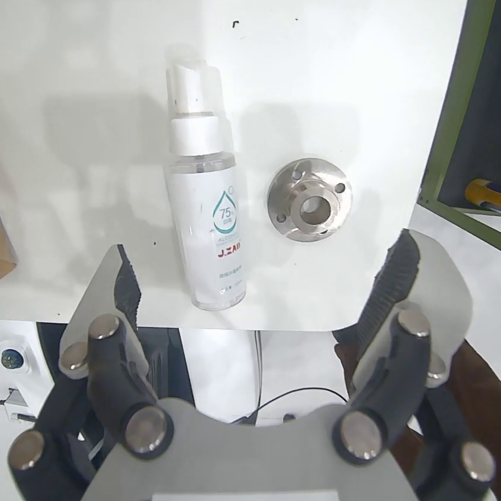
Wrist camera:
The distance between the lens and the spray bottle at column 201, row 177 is 149 mm.
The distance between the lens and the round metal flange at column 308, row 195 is 170 mm.
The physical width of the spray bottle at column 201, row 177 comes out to 37 mm.
